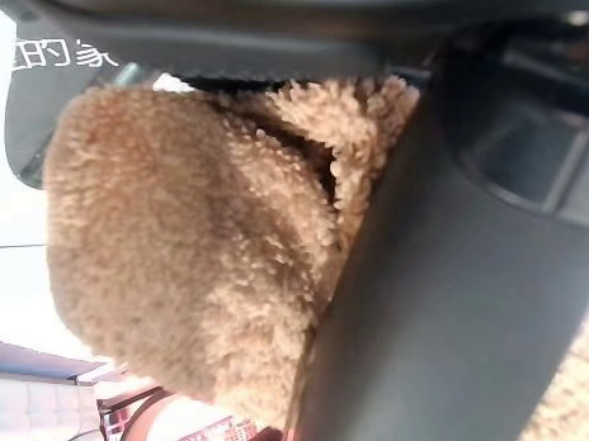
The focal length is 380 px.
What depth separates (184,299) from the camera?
81 millimetres

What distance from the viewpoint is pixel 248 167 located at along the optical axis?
0.079 meters

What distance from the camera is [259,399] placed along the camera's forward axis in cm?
8.2

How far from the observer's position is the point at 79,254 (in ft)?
0.274

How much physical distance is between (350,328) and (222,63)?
4.9cm

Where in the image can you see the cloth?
[175, 256]

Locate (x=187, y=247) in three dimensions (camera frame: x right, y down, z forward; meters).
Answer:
(-0.021, 0.005, 0.081)

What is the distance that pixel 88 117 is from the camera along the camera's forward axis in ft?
0.273

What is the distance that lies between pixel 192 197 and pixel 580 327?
73mm

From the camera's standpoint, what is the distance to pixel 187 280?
3.19 inches

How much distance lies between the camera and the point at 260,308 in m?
0.079

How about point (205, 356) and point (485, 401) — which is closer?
point (485, 401)

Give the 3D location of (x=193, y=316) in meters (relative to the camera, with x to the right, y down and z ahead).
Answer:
(-0.020, 0.019, 0.081)

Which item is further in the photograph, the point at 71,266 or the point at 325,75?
the point at 71,266

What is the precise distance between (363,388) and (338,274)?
21 millimetres

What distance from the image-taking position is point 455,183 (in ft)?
0.172

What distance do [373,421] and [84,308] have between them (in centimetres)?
6.1
